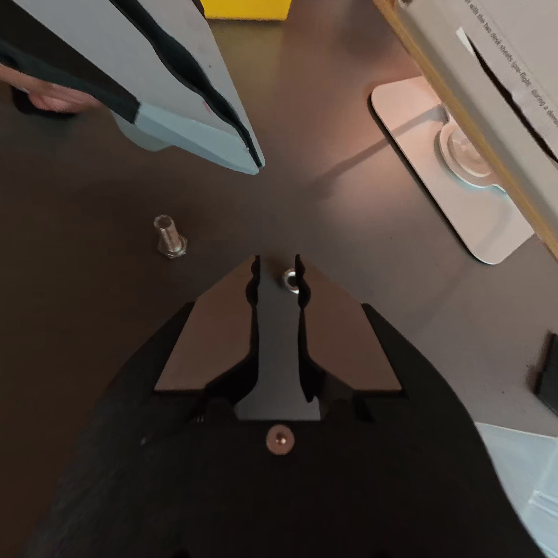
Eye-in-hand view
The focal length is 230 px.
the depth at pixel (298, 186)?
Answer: 200mm.
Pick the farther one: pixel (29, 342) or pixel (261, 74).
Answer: Pixel (261, 74).
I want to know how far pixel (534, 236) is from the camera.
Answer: 270mm.
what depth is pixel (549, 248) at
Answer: 158mm.
